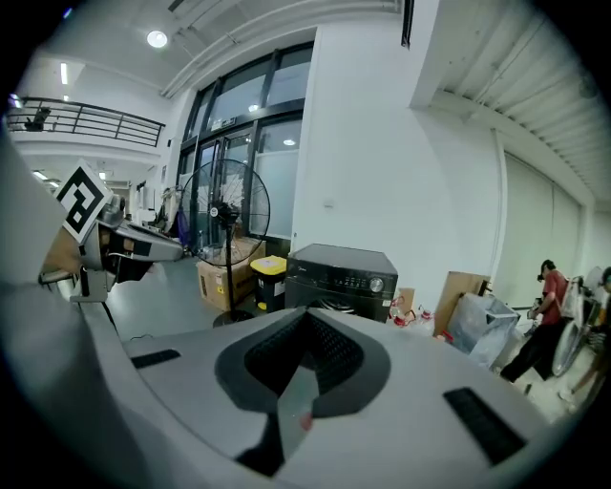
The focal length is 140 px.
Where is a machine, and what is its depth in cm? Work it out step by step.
Position in the image: (343, 278)
Edges: (286, 271), (396, 289)
Size in the image = sqrt((396 - 286)^2 + (289 - 271)^2) = 111 px
Physical size: about 58.4 cm
Distance = focal length * physical size / size in the image = 140 * 58.4 / 111 = 73.7 cm
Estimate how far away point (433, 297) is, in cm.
115.8
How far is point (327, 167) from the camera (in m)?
1.392
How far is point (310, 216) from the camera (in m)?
1.512
